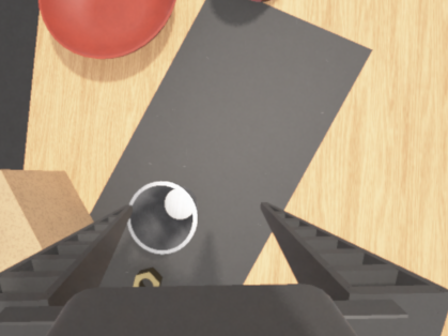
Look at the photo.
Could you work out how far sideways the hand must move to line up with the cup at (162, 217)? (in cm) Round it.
left by 4
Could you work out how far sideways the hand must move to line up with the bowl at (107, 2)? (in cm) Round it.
left by 13
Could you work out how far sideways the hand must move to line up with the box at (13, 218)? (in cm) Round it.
left by 18
